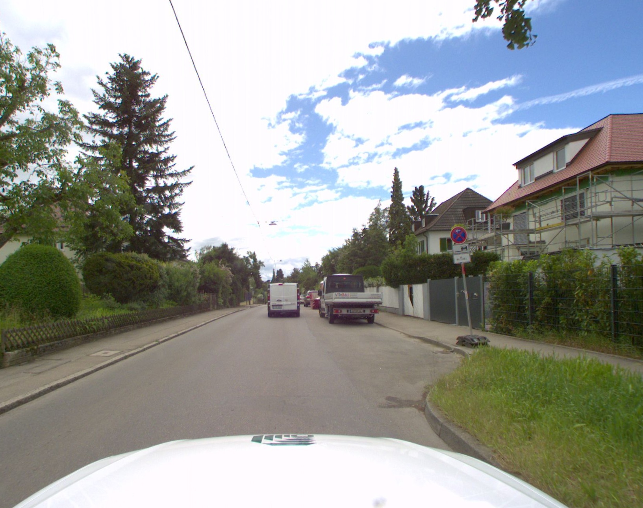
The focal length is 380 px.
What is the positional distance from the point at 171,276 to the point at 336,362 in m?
16.8

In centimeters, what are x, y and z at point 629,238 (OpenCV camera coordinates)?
(1480, -63, 2077)

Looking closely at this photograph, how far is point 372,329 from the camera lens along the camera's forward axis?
14258mm

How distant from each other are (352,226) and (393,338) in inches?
921

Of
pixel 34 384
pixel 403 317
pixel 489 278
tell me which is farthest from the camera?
pixel 403 317

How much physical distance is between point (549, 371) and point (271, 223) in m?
23.0

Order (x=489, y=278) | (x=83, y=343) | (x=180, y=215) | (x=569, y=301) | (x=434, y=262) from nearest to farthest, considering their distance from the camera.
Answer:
1. (x=569, y=301)
2. (x=83, y=343)
3. (x=489, y=278)
4. (x=434, y=262)
5. (x=180, y=215)

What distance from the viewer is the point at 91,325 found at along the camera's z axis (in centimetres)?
1070

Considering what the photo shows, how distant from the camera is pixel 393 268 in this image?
68.1 ft

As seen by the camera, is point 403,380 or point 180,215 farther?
point 180,215

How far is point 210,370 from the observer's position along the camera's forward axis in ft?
21.9

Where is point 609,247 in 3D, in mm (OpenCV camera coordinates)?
(11656, -143, 17340)

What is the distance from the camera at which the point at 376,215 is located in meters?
51.1

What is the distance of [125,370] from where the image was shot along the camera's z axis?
7080 millimetres

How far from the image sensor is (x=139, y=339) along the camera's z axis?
10988 mm

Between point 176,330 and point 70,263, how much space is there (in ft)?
14.1

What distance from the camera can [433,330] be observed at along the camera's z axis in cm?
1222

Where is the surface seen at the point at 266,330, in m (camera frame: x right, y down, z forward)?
(-2.07, 2.78, 13.64)

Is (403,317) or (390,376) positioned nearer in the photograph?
(390,376)

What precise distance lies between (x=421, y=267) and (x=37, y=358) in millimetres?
17177

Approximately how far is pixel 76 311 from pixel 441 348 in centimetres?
1073

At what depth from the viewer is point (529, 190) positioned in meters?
26.5

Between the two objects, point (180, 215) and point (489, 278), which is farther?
point (180, 215)
